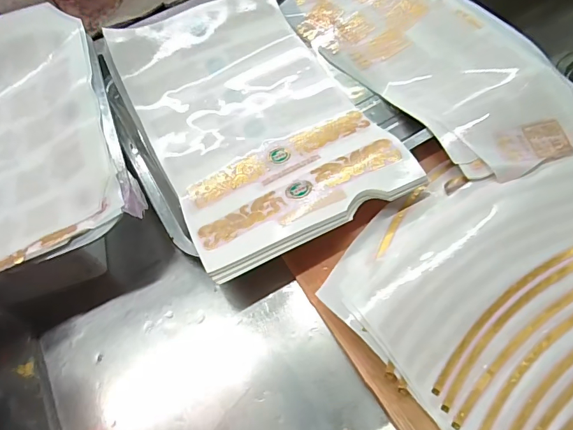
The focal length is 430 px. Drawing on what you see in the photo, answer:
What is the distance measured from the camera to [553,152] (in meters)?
0.358

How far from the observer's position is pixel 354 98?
0.420 m

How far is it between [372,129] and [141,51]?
0.250 metres

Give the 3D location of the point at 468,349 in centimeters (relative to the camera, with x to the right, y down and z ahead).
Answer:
(12.2, 9.0, 29.0)

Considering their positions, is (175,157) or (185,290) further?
(175,157)

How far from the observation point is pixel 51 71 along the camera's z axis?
0.386 meters

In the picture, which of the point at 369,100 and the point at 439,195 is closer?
the point at 439,195

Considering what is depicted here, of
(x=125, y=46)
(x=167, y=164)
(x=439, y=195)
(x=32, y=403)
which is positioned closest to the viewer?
(x=32, y=403)

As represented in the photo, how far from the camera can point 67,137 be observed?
0.345 metres

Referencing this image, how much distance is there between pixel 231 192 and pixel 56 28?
0.247m

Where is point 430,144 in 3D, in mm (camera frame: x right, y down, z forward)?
(122, -60, 370)

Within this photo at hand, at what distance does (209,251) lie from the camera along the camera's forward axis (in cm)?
31.7

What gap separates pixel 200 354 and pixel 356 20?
1.248ft

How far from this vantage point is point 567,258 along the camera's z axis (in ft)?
1.029

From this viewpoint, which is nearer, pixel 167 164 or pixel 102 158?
pixel 102 158

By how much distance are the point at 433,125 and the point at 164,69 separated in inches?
10.61

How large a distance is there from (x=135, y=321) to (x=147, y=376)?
4.5 centimetres

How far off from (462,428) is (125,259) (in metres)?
0.285

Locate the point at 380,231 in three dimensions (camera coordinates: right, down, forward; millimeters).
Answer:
(74, 13, 340)

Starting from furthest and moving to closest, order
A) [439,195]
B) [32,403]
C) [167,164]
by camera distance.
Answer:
[167,164], [439,195], [32,403]

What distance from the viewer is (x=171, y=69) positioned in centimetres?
44.1

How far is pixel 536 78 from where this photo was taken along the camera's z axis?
383 mm

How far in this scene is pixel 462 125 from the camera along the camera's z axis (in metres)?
0.366
